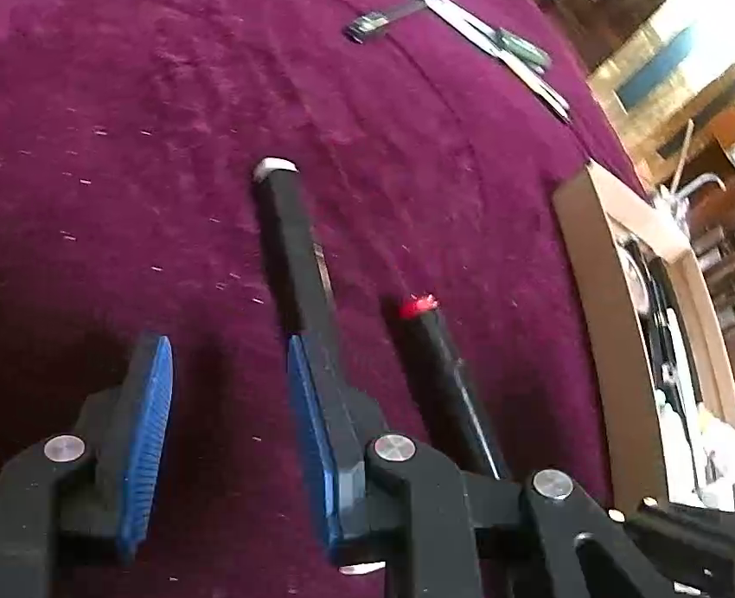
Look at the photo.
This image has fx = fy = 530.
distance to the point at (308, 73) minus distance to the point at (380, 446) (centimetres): 16.4
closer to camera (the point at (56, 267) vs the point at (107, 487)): point at (107, 487)
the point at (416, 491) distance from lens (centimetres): 7.7
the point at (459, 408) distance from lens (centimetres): 19.8
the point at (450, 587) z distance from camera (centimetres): 6.0
